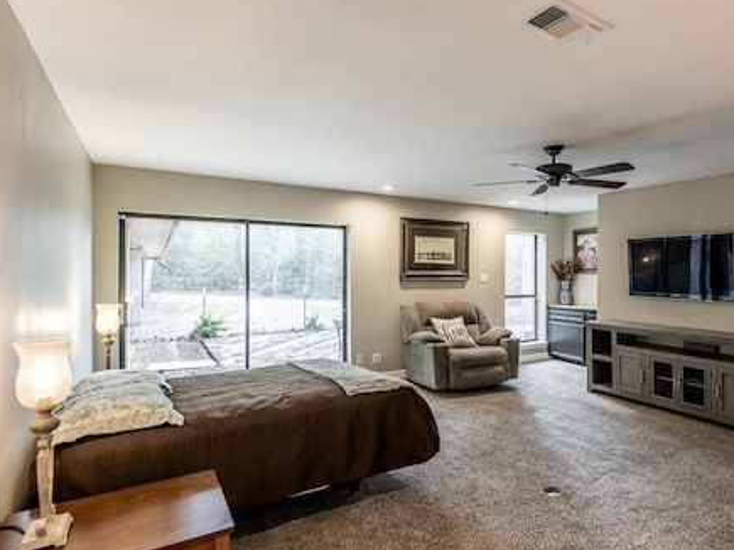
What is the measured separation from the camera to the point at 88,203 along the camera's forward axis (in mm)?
4511

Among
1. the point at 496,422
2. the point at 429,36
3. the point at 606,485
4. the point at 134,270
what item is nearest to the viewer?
the point at 429,36

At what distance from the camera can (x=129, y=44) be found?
234cm

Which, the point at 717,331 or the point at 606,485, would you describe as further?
the point at 717,331

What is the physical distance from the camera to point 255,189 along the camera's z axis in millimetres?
5557

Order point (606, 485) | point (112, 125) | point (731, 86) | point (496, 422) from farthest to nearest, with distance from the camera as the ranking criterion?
point (496, 422) → point (112, 125) → point (606, 485) → point (731, 86)

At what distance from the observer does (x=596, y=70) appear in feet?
7.73

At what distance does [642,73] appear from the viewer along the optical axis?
2.37m

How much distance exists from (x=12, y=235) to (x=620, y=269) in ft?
19.5

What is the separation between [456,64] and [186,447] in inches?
92.5

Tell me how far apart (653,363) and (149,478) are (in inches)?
186

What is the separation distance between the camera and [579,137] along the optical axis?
11.6 feet

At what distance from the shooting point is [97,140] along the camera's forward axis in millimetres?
4055

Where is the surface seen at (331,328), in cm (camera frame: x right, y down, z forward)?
(-42, 68, 614)

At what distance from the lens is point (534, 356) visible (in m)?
7.37

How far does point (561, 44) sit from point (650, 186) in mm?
4084

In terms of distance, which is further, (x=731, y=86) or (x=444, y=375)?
(x=444, y=375)

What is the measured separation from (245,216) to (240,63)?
313 centimetres

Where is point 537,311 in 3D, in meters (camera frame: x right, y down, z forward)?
(2.85, 0.60, 7.64)

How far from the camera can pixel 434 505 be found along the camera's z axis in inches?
114

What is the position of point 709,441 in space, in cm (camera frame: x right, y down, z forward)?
(292, 141, 377)

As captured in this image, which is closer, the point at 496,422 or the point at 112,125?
the point at 112,125

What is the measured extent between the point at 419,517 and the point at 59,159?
304 cm
